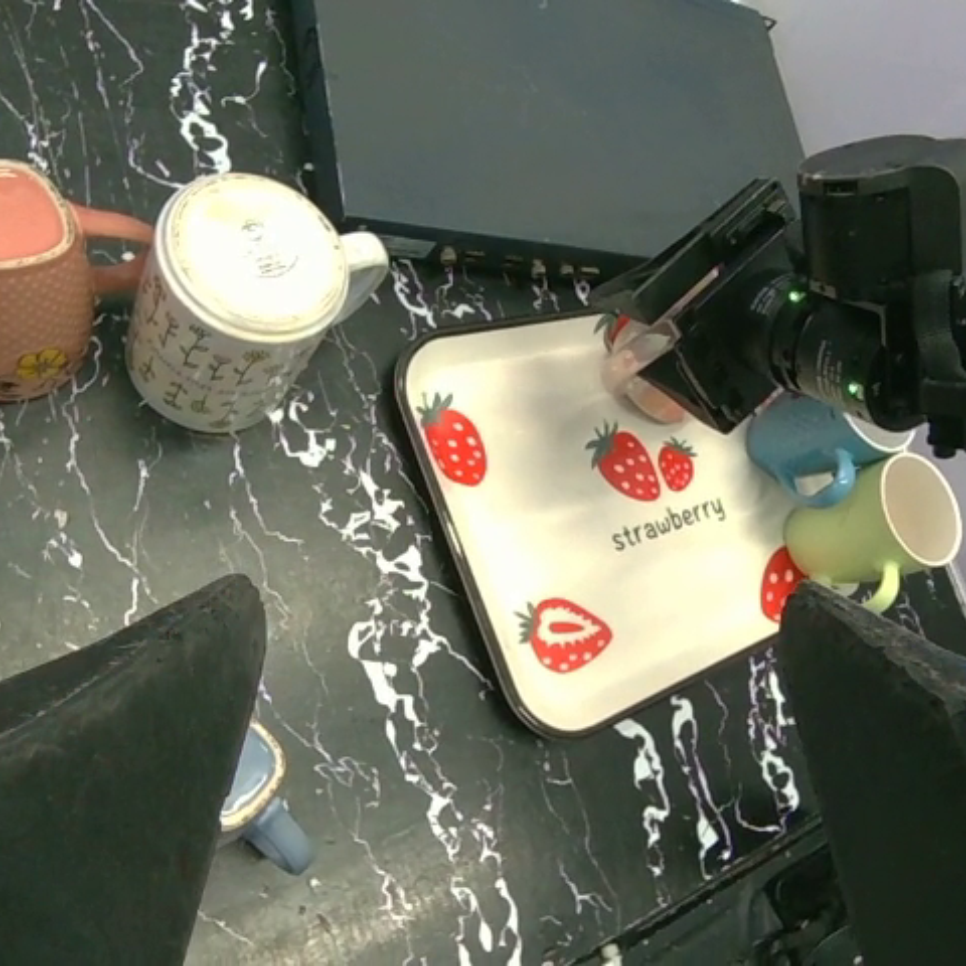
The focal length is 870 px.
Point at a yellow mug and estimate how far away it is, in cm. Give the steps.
Pixel: (890, 534)
Edge pixels: (809, 577), (953, 492)
Size in pixels = √((953 − 809)² + (577 − 492)²) = 167 px
True size ≈ 11.7 cm
Depth = focal length × true size / size in pixels = 870 × 11.7 / 167 = 61.0 cm
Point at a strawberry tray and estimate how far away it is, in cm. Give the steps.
Pixel: (610, 512)
Edge pixels: (537, 318), (682, 685)
Size in pixels = √((682 − 537)² + (685 − 318)²) = 395 px
True size ≈ 26.5 cm
Depth = focal length × true size / size in pixels = 870 × 26.5 / 395 = 58.4 cm
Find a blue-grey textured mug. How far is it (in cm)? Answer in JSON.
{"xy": [814, 443], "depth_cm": 61.1}
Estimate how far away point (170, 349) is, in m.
0.402
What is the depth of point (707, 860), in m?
0.548
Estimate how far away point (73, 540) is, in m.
0.422
